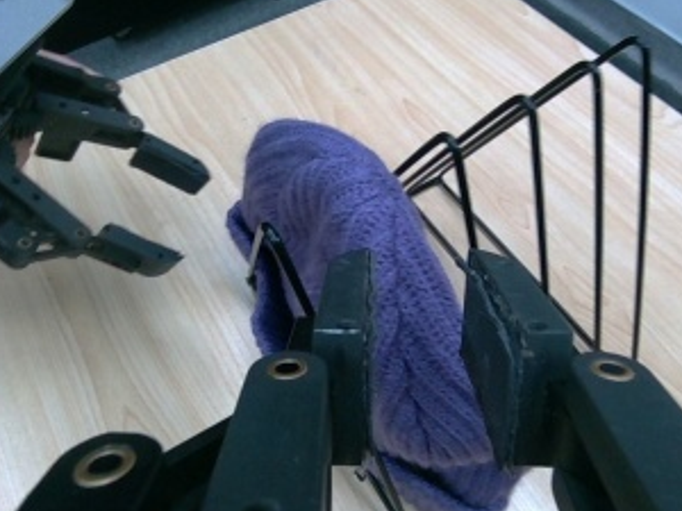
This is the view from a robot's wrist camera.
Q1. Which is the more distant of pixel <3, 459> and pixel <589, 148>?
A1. pixel <589, 148>

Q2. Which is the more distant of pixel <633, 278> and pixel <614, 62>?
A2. pixel <614, 62>

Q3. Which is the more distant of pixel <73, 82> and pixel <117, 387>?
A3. pixel <117, 387>

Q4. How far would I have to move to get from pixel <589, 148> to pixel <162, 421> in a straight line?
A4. 0.358 metres

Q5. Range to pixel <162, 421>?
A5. 0.289 metres

